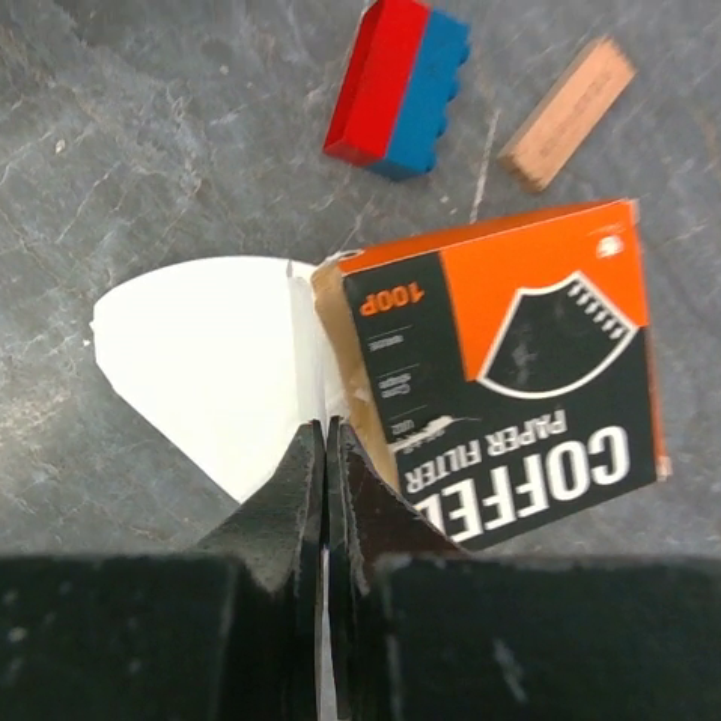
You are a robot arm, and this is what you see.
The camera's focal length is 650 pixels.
The breadth of the wooden block is about 1 inch.
Tip to tip, the wooden block measures about 3 inches.
Ranking the wooden block and the orange-and-black coffee filter box by depth, the farther comes out as the wooden block.
